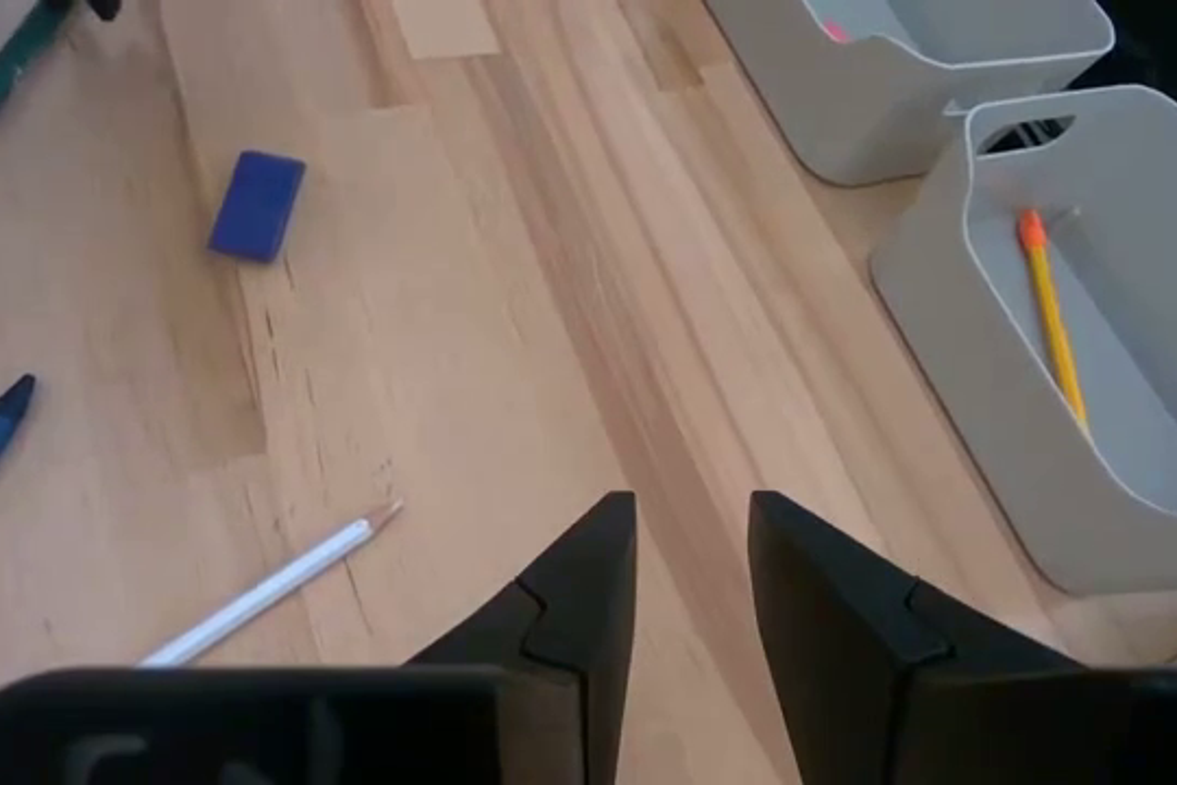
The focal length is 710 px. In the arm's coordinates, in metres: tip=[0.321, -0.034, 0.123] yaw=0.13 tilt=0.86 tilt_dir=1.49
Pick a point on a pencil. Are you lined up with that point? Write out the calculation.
Pencil: pixel (1053, 317)
Spot straight below the gripper: (566, 643)
Gap right in the image ≈ 0.226 m
Gap up in the image ≈ 0.156 m
Image right, in the arm's axes = (cos(yaw), sin(yaw)) = (cos(0.13), sin(0.13)) = (0.992, 0.130)
Image up, in the arm's axes = (-sin(yaw), cos(yaw)) = (-0.130, 0.992)
Move = gap right × image right + gap up × image up = 0.226 × (0.992, 0.130) + 0.156 × (-0.130, 0.992) = (0.204, 0.184) m
New position = tip + move = (0.321, -0.034) + (0.204, 0.184) = (0.525, 0.150) m
Distance to move = √(0.204² + 0.184²) = 0.275 m
Lined up (within 0.02 m)? 0.275 ≥ 0.02, so no
